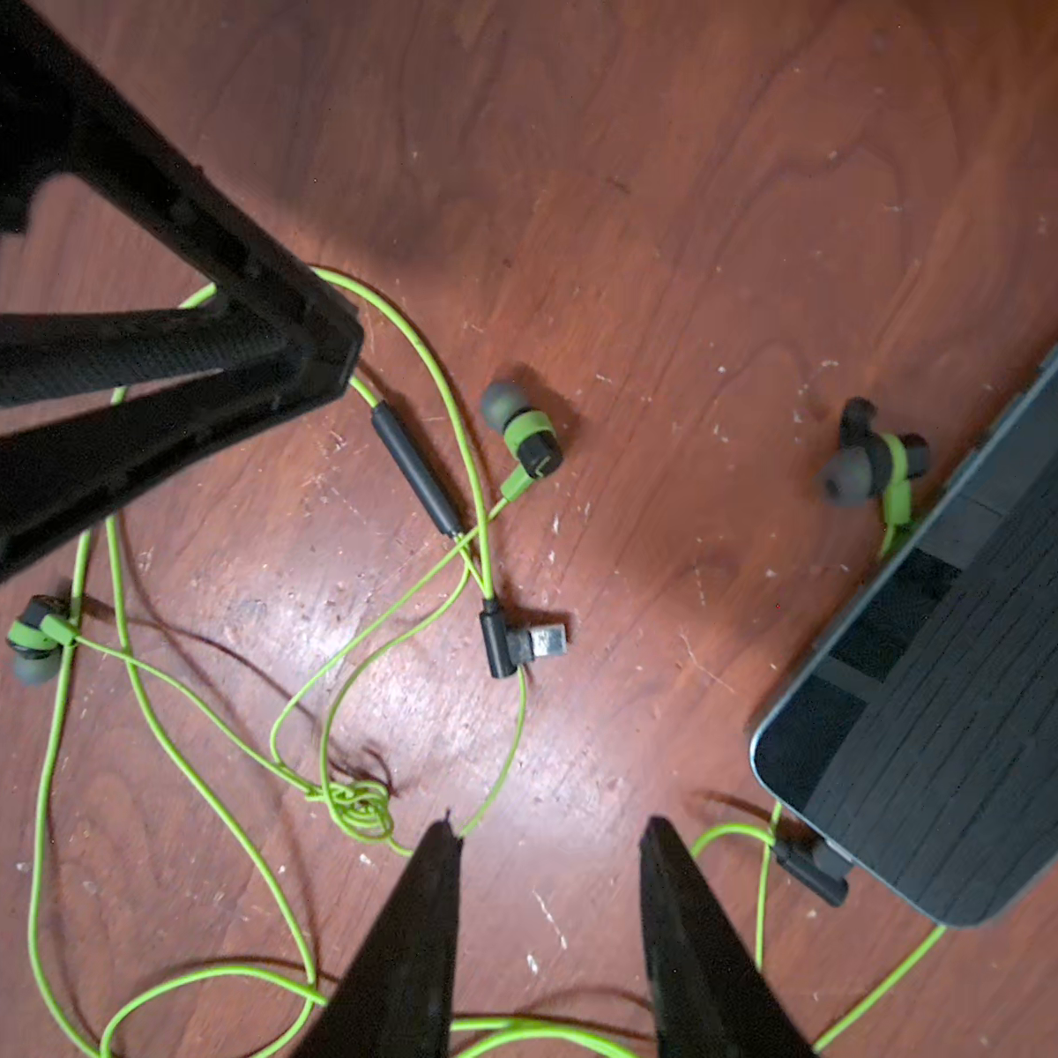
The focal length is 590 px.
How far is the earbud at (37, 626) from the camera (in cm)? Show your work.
Real size ≈ 2.5 cm
Edge pixels: (29, 684), (42, 595)
Size in pixels = sqrt((42 - 29)^2 + (684 - 595)^2) = 90 px
Distance = focal length * real size / size in pixels = 590 * 2.5 / 90 = 16.4 cm
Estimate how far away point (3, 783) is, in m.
0.19
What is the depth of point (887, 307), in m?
0.14
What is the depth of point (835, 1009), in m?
0.16
